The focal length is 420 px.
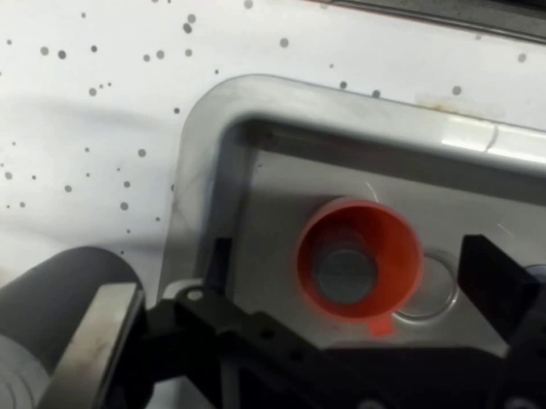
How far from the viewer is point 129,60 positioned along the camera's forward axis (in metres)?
0.157

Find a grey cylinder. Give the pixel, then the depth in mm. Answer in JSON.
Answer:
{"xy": [68, 284], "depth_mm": 144}

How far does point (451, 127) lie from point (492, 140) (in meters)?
0.015

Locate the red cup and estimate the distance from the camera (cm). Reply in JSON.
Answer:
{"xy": [408, 256], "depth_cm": 17.4}

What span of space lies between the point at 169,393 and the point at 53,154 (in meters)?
0.114

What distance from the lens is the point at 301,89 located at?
15.1 centimetres

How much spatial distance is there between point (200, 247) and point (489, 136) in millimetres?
115

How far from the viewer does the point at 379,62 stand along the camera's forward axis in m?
0.147

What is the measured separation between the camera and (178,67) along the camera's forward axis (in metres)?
0.155

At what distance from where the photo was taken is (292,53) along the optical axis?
15.0 cm

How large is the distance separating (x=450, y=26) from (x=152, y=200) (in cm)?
12.8

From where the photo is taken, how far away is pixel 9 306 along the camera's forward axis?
4.90 inches

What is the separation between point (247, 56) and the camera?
15.2 centimetres

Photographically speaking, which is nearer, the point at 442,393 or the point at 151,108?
the point at 442,393

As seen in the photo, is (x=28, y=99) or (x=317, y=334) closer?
(x=28, y=99)

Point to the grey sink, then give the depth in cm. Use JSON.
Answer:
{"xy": [266, 93], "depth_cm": 15.2}

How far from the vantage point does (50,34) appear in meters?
0.157

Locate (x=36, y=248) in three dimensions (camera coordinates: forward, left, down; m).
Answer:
(0.178, 0.100, 0.019)

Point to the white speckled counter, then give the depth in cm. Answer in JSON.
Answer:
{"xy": [62, 124], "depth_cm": 16.5}

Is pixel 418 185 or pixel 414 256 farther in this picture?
pixel 418 185

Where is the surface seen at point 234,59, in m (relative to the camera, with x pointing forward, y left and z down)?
(0.153, 0.014, -0.053)
